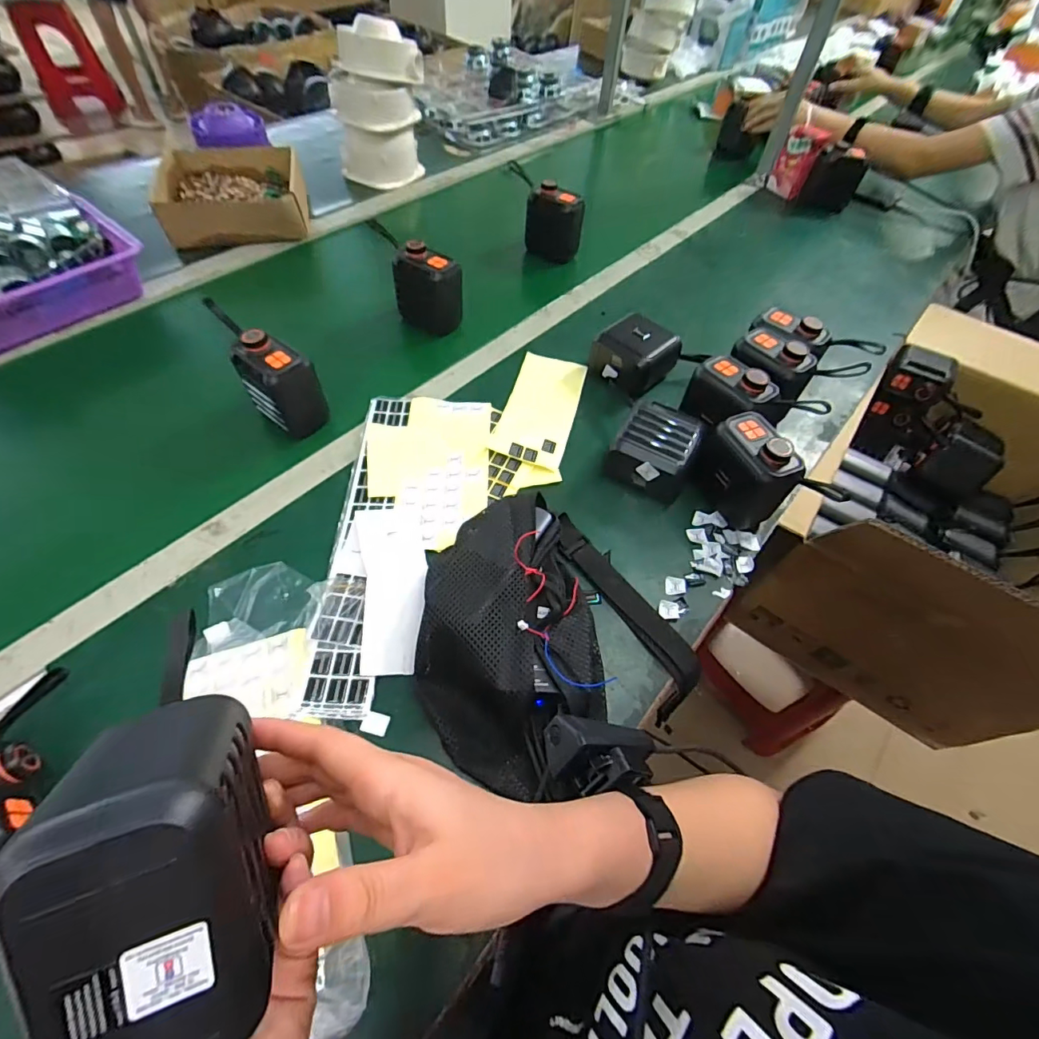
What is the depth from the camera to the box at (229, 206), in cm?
79.9
